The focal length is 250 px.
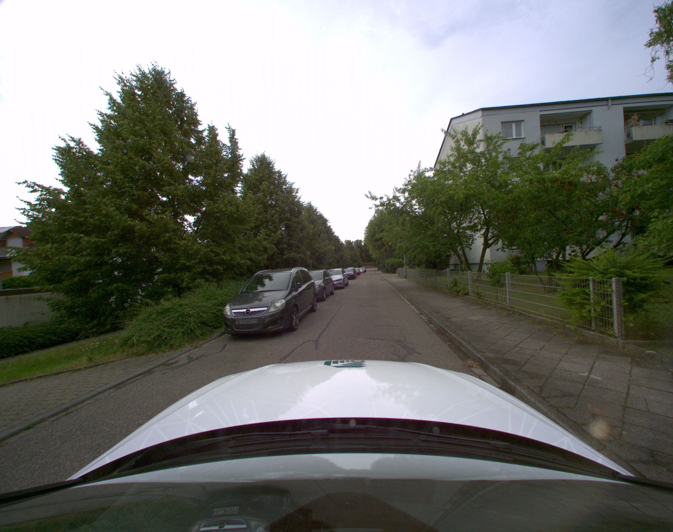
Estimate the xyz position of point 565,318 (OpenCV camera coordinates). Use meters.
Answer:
(3.85, 0.91, 4.32)

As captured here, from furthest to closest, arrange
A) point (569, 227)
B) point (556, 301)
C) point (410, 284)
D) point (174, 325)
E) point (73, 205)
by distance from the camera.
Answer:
point (410, 284) > point (73, 205) > point (569, 227) > point (174, 325) > point (556, 301)

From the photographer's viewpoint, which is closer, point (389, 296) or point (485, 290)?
point (485, 290)

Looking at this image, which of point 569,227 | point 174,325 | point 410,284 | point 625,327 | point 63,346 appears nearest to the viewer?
point 625,327

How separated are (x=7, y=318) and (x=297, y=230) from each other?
1477cm

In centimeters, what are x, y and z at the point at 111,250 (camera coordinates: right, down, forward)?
(-705, -44, 772)

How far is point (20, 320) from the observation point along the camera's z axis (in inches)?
425

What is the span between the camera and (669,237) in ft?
10.1

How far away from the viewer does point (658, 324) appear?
13.6 feet

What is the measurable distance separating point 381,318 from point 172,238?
720 cm

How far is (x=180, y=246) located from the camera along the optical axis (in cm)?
859

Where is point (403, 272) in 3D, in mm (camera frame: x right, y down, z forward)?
(6771, 900, 27573)

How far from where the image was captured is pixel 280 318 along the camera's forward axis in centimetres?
588

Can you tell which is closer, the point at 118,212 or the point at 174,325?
the point at 174,325

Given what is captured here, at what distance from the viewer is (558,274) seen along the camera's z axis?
4.73 meters

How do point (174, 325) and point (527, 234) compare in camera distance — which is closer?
point (174, 325)

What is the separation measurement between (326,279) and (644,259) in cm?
1036

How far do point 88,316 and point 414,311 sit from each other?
11.5 meters

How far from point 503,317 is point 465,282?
3.83 meters

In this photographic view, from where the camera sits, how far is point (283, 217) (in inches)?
717

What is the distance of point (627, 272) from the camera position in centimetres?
375

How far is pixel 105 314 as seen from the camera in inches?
353

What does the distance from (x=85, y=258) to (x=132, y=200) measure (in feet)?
8.54
